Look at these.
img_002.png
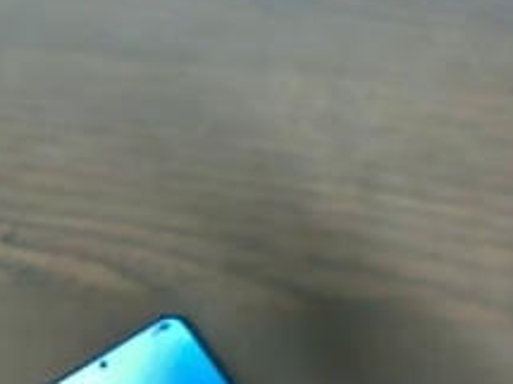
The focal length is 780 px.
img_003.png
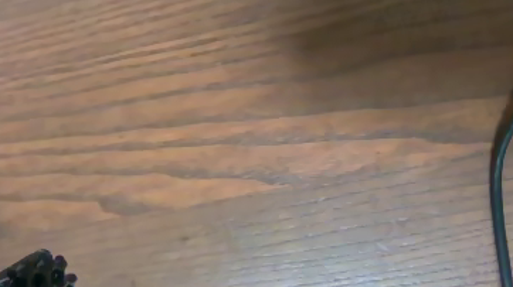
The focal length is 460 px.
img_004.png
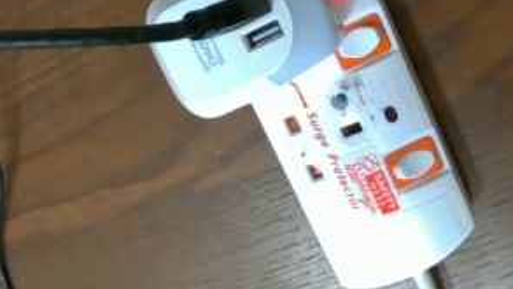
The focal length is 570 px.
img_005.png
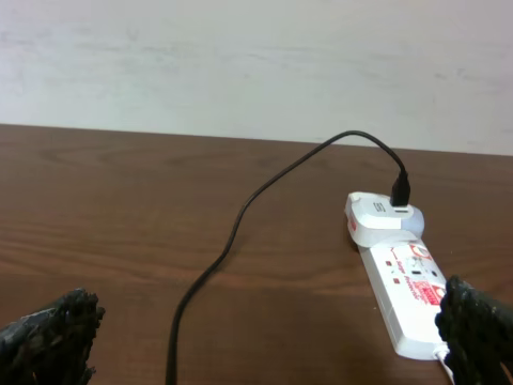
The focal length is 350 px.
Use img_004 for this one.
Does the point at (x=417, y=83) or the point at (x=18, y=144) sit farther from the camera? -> The point at (x=18, y=144).
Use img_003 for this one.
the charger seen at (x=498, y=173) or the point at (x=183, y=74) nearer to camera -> The charger seen at (x=498, y=173).
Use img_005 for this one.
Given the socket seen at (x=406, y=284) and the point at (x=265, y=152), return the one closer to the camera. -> The socket seen at (x=406, y=284).
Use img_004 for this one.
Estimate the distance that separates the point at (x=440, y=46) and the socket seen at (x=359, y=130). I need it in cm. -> About 5.0 centimeters.
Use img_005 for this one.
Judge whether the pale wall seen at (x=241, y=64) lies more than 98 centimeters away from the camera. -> No.
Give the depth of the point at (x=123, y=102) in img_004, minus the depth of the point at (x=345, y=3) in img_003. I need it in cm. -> 6.0 centimeters.
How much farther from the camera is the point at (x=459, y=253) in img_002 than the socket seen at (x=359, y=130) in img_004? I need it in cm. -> 12.5 centimeters.
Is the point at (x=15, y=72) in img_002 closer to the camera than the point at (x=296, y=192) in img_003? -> No.
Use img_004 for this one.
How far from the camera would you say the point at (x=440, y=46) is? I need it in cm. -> About 23.4 centimeters.
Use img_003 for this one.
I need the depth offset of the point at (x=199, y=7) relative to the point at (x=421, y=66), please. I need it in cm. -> About 3.6 centimeters.
